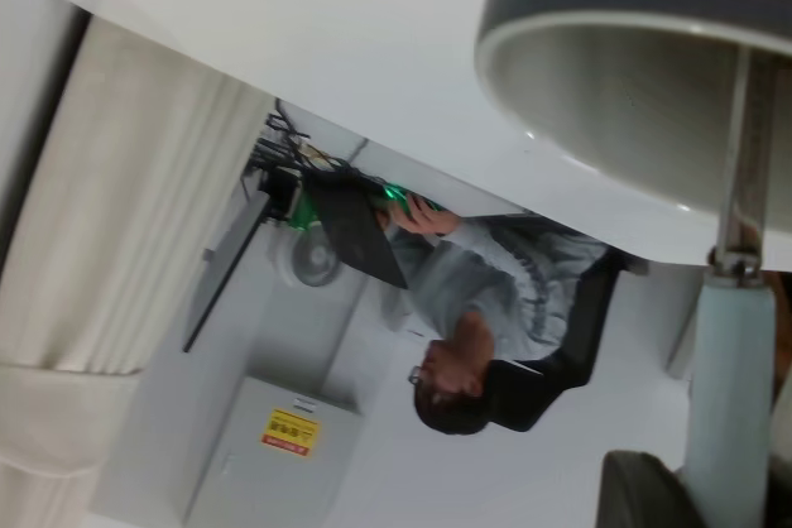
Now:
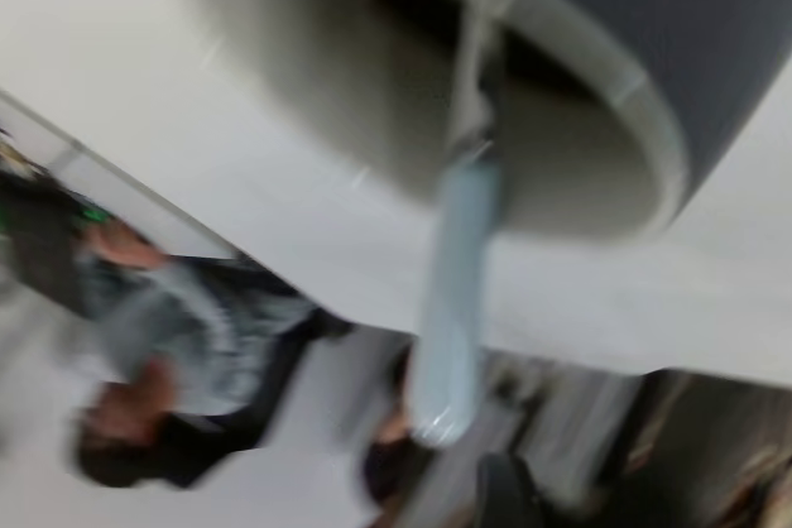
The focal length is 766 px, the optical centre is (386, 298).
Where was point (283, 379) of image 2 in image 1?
[595, 317]
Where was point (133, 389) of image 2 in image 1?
[456, 345]
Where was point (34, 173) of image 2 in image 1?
[333, 165]
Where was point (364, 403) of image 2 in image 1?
[688, 327]
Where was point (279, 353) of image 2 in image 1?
[586, 291]
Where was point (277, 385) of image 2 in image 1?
[589, 324]
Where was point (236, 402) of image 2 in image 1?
[550, 345]
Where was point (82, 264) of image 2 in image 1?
[391, 237]
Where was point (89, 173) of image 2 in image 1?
[379, 159]
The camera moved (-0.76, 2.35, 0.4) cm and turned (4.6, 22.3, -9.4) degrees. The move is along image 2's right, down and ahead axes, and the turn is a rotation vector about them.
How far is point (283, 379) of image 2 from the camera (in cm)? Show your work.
In image 1: (595, 317)
Lens distortion: small
Without the rotation = (595, 317) rotated by (-4.6, -22.3, 9.4) degrees = (282, 387)
Disparity in y = 387 − 379 = 8 px, too small to triangulate
Depth ≈ 222.9 cm
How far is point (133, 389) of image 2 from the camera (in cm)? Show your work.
In image 1: (456, 345)
Lens distortion: small
Without the rotation = (456, 345) rotated by (-4.6, -22.3, 9.4) degrees = (136, 397)
Disparity in y = 397 − 389 = 8 px, too small to triangulate
Depth ≈ 200.6 cm
